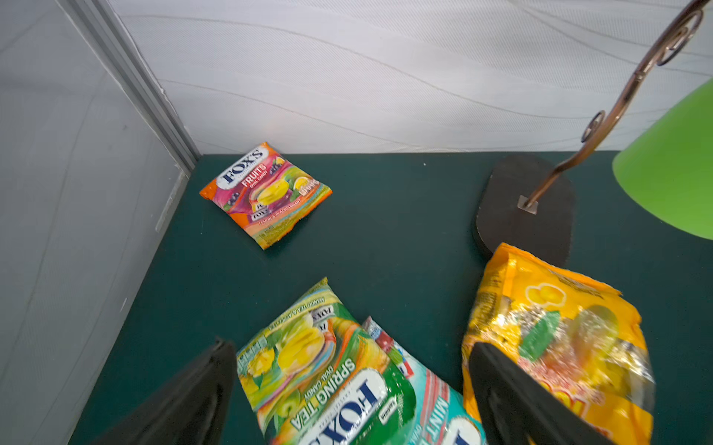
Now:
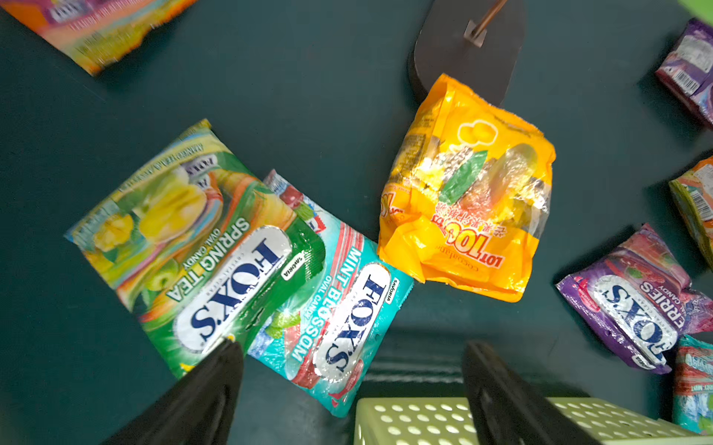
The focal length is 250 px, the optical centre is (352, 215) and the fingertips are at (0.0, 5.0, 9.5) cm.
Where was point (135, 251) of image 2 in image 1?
[273, 379]
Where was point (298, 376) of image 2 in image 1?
out of view
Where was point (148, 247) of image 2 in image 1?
[282, 377]
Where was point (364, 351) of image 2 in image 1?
out of view
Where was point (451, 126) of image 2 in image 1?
[519, 288]
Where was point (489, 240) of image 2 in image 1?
[588, 407]
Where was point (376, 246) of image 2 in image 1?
[462, 398]
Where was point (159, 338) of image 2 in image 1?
out of view
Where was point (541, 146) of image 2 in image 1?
[619, 307]
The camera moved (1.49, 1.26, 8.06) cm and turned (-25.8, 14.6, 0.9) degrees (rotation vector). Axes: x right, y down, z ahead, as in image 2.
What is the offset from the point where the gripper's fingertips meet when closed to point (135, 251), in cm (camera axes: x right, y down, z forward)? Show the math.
Same point in image 1: (273, 379)
Lens distortion: small
Corrected for the turn = (273, 379) rotated by (25.8, -14.6, -0.9) degrees = (217, 258)
Parallax in x = 217 - 135 = 82 px
Pixels from centre = 217 - 352 = -135 px
Depth = (focal length * move right - pixels from centre * move ahead) / parallax = (250 * 1.49 - (-135) * 8.06) / 82 = (372.5 - (-1088.1)) / 82 = 1460.6 / 82 = 17.8 cm
Right of the camera: about -15.5 cm
Down from the camera: about 2.4 cm
Offset = (right, down, depth) - fingertips = (-15.5, 2.4, 17.8) - (0.0, 5.0, 9.5) = (-15.5, -2.6, 8.3) cm
Between the fingers? no
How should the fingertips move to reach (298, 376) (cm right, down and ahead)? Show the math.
Same point in image 1: out of view, so can't triangulate
Depth by eye: about 20.0 cm
Right of the camera: about -4.3 cm
Down from the camera: about 12.2 cm
Offset = (right, down, depth) - fingertips = (-4.3, 12.2, 20.0) - (0.0, 5.0, 9.5) = (-4.3, 7.2, 10.5) cm
Between the fingers? no
